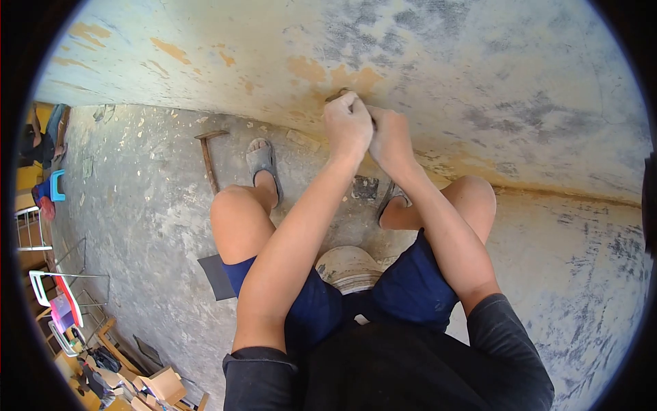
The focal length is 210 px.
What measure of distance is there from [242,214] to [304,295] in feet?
0.59

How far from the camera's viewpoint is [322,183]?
265mm

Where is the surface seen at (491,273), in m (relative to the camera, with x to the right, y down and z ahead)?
(0.260, 0.114, 0.273)

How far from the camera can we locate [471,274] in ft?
0.92

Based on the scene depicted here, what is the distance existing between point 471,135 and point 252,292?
45.3 centimetres

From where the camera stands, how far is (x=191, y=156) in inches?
28.97

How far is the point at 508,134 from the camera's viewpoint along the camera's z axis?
0.25m

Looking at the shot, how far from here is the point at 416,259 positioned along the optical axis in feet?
1.29

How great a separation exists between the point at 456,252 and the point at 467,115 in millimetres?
221

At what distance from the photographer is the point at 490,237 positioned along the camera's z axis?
59.2 cm

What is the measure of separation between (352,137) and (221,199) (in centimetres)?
20.6

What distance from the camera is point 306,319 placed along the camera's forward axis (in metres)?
0.34

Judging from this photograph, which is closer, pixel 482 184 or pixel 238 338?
pixel 238 338

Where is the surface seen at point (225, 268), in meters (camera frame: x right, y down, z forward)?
(-0.180, 0.101, 0.296)

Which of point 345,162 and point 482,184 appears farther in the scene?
point 482,184

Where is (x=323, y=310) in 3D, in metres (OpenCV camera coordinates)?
(-0.026, 0.201, 0.372)

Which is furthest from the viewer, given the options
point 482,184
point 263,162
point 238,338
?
point 263,162

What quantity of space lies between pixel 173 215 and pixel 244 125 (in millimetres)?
541

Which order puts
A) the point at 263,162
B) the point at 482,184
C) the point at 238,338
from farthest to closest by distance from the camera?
1. the point at 263,162
2. the point at 482,184
3. the point at 238,338

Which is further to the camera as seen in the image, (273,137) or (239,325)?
(273,137)

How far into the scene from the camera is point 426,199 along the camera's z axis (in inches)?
11.63

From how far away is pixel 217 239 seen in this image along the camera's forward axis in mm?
282

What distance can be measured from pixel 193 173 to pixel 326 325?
0.81 metres
